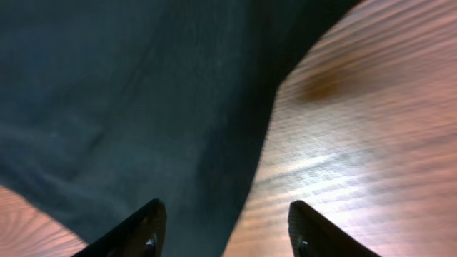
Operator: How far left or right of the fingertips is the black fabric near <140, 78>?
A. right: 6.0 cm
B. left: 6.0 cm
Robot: B.
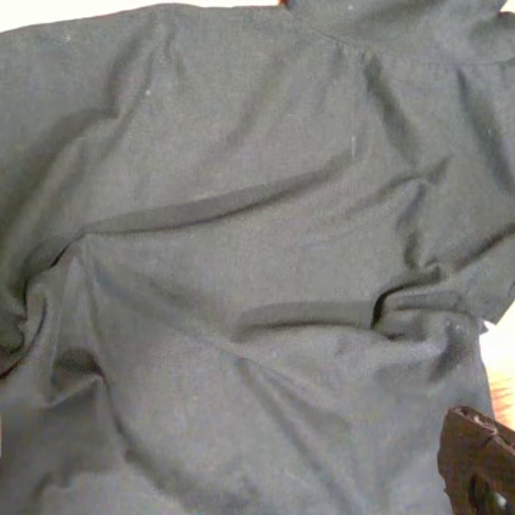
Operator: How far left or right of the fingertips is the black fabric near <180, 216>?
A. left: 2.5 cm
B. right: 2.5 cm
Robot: A.
